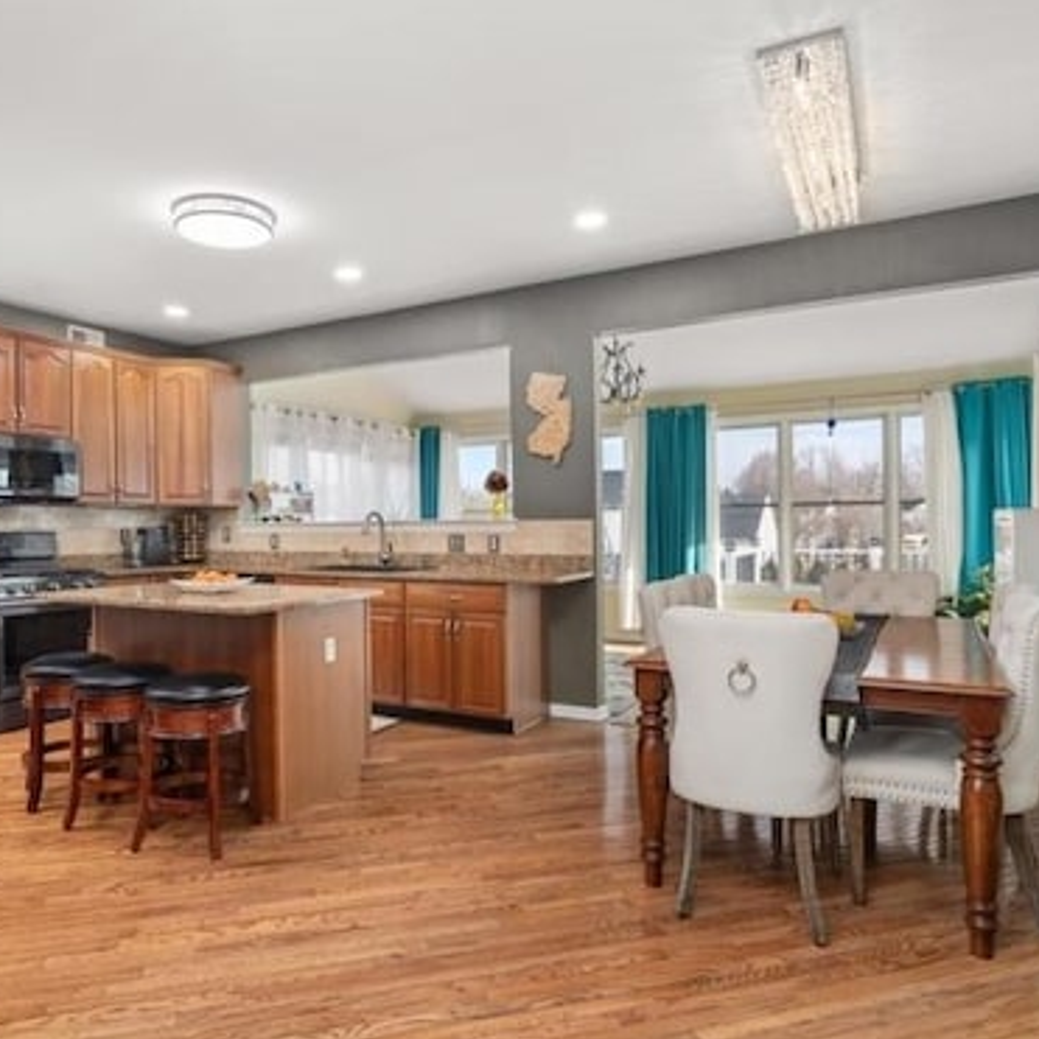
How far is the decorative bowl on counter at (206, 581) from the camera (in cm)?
360.4
